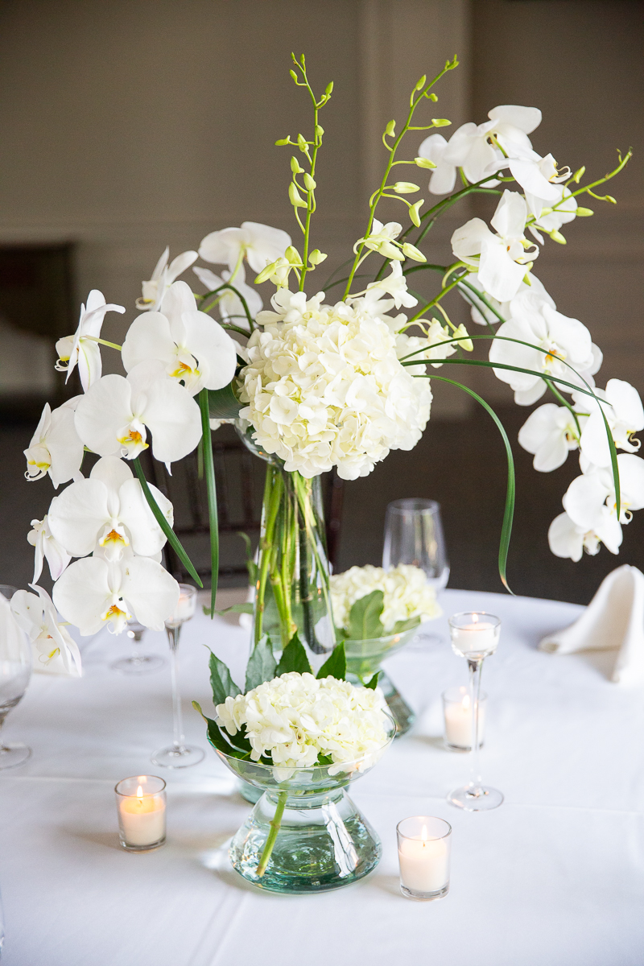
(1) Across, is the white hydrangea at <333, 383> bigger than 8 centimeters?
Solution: yes
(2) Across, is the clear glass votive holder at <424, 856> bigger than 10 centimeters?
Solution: no
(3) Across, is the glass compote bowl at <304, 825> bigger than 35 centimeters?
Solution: no
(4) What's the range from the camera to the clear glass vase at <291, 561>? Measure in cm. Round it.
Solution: 134
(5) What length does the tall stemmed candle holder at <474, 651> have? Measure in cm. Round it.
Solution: 18
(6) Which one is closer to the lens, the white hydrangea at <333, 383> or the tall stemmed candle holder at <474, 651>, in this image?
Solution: white hydrangea
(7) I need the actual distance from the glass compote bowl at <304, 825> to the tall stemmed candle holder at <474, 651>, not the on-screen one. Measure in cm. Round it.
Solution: 24
